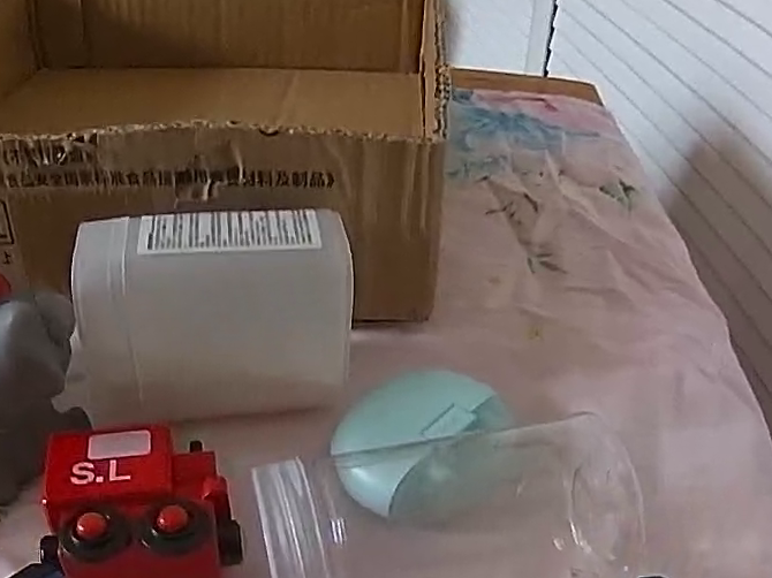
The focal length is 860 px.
If detections are sorted by top-left-origin y in ascending order, which comes first, the white bottle at (203, 314) or the red toy train?
the white bottle
Which way should the camera pan to push the red toy train out of the frame as quickly as possible: right or left?
right
If the hand sits mid-frame, which side of it, left or right, has less room to spare because of the red toy train?
left
